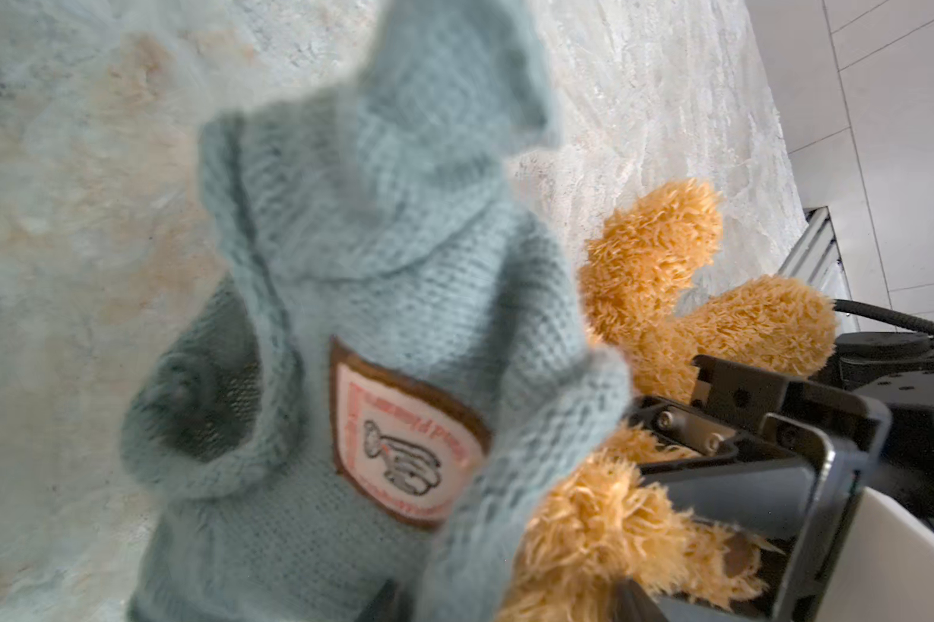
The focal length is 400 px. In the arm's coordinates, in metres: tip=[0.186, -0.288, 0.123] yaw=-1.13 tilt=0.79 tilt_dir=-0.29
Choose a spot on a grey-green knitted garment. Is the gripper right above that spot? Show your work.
Grey-green knitted garment: at (411, 242)
Spot straight below the gripper: (504, 600)
Gap right in the image ≈ -0.034 m
Gap up in the image ≈ 0.066 m
Image right, in the arm's axes = (cos(yaw), sin(yaw)) = (cos(-1.13), sin(-1.13)) = (0.427, -0.904)
Image up, in the arm's axes = (-sin(yaw), cos(yaw)) = (0.904, 0.427)
Move = gap right × image right + gap up × image up = -0.034 × (0.427, -0.904) + 0.066 × (0.904, 0.427) = (0.045, 0.059) m
New position = tip + move = (0.186, -0.288) + (0.045, 0.059) = (0.231, -0.229) m
Length of the move = √(0.045² + 0.059²) = 0.074 m
Lined up (within 0.02 m)? 0.074 ≥ 0.02, so no
